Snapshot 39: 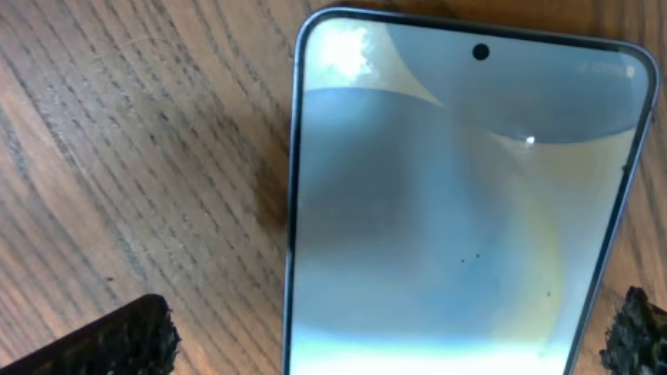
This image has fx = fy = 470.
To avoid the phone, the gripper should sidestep left.
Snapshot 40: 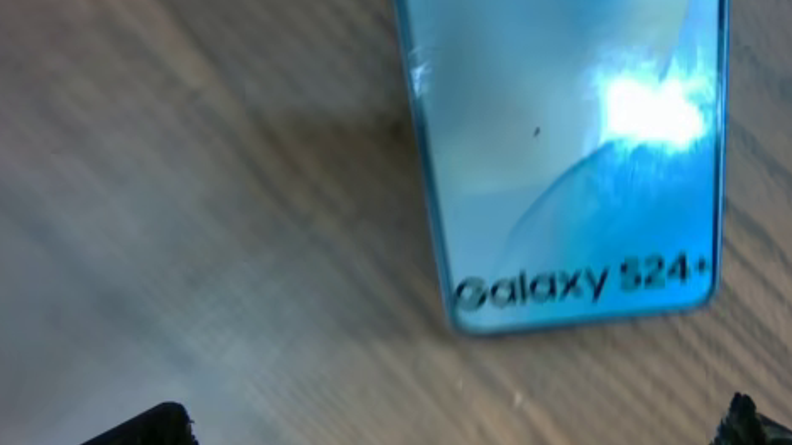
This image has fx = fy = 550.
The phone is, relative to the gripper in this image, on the right.
